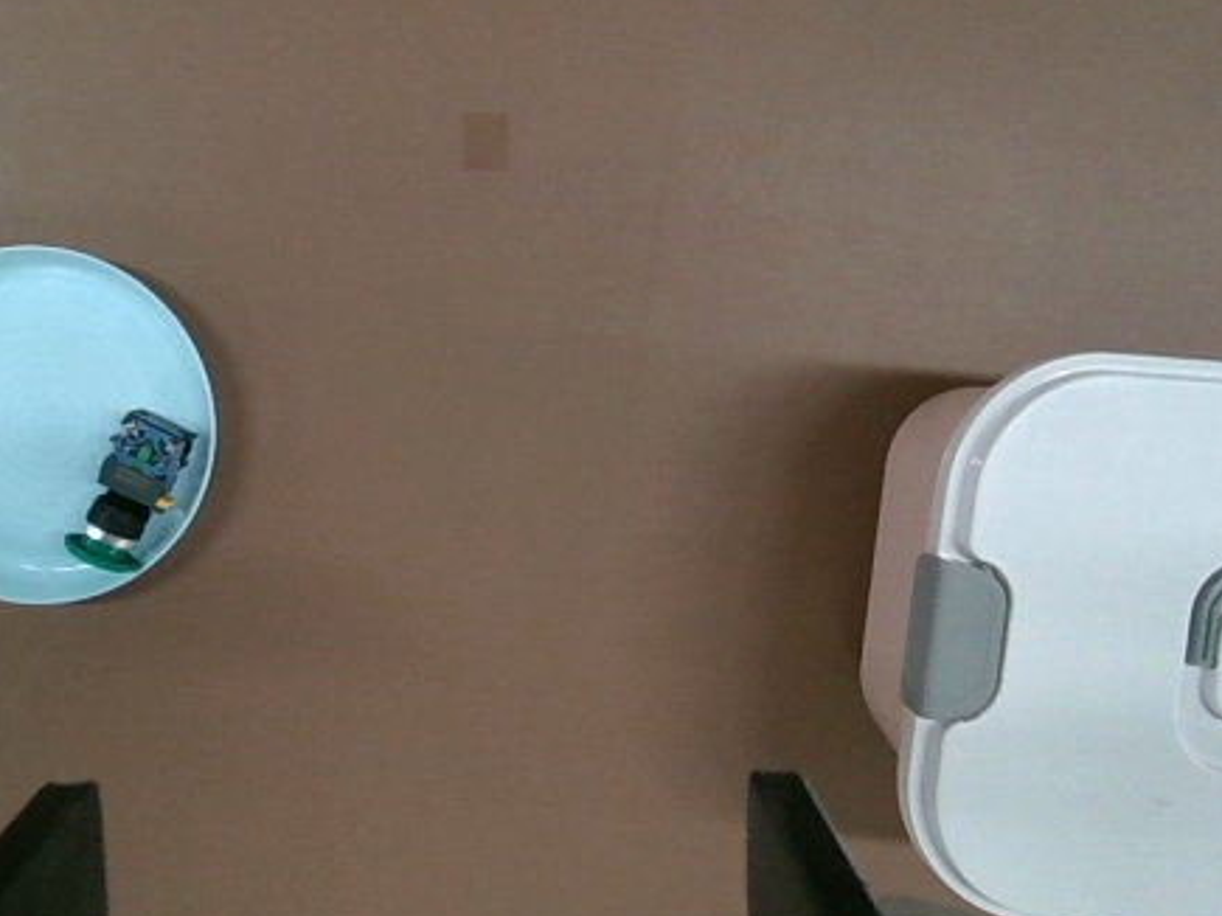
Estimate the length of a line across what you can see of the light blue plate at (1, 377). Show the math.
Actual size ≈ 18.4 cm
Edges: (35, 248), (35, 602)
Size in the image = 602 − 248 = 354 px
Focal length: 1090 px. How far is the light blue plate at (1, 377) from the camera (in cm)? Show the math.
Distance = focal length × actual size ÷ size in the image = 1090 × 18.4 ÷ 354 = 56.7 cm
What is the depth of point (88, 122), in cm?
56.2
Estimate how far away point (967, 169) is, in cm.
57.2
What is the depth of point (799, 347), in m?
0.577
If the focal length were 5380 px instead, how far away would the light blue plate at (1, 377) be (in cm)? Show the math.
Distance = focal length × actual size ÷ size in the image = 5380 × 18.4 ÷ 354 = 279.6 cm
